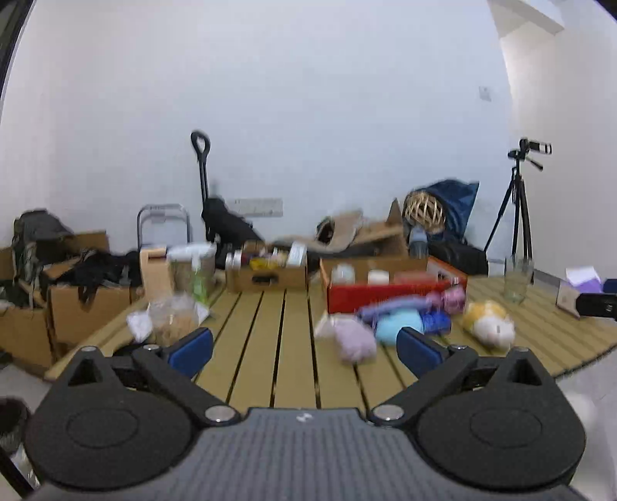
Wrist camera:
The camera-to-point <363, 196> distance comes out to 1.321 m.
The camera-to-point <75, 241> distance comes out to 1.179 m.
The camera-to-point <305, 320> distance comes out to 0.584 m.
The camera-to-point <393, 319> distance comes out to 0.481 m.
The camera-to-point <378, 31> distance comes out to 1.131 m.
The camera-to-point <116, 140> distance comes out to 1.189 m.
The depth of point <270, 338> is 0.506 m.
